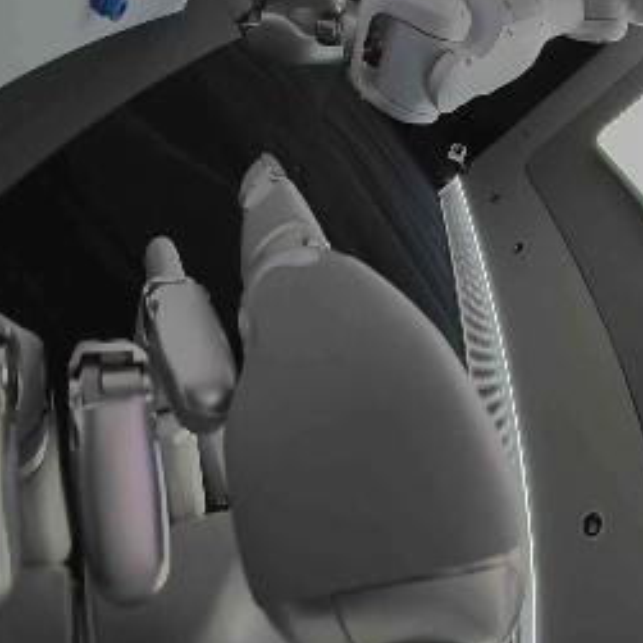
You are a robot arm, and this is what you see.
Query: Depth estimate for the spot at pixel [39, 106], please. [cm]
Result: About 19.0 centimetres
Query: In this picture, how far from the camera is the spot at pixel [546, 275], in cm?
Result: About 192.6 centimetres
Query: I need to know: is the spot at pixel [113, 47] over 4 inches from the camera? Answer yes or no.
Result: Yes
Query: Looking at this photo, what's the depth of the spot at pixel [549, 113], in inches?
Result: About 95.6 inches
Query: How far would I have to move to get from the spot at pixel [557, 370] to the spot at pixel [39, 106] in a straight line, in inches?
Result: About 82.4 inches
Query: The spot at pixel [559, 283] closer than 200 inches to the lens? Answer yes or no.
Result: Yes
